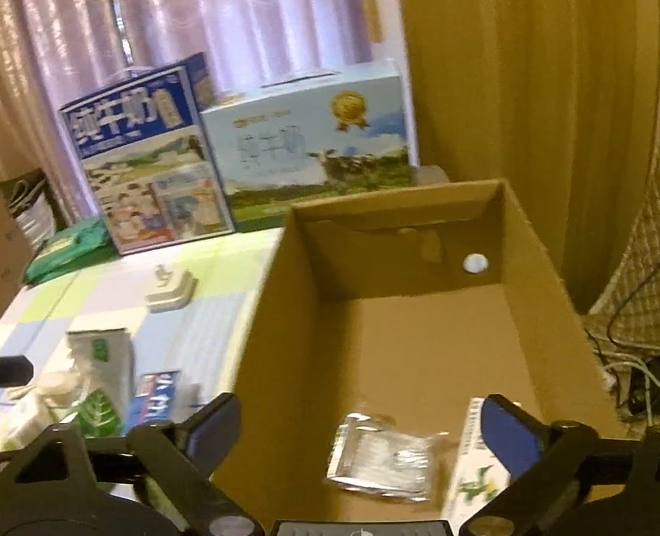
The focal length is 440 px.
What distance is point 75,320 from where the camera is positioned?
1.941ft

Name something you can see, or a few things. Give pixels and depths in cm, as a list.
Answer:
- blue-and-white pack [158,397]: 39.9 cm
- crinkly silver packet [386,456]: 31.2 cm
- checked tablecloth [220,264]: 62.4 cm
- green-and-white carton [102,376]: 42.3 cm
- small grey-white case [173,294]: 55.3 cm
- cardboard box [268,335]: 33.3 cm

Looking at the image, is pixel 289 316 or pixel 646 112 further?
pixel 646 112

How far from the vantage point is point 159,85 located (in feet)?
1.79

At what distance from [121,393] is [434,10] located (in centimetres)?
68.1

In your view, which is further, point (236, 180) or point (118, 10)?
point (118, 10)

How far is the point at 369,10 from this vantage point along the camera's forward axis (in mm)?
915

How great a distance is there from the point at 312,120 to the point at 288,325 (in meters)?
0.31

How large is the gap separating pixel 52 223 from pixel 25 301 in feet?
3.46

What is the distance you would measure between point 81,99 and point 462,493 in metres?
0.67

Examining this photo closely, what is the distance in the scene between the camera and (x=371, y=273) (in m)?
0.47

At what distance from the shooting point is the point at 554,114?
2.261 ft

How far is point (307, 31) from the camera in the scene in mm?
1320

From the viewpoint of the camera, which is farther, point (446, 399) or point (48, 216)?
point (48, 216)

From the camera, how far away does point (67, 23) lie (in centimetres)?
124.5

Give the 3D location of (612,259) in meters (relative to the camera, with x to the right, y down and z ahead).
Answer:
(0.645, -0.029, 0.873)

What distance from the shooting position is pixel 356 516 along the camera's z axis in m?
0.29

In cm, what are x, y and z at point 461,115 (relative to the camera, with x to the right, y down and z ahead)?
(21.8, -26.1, 69.8)
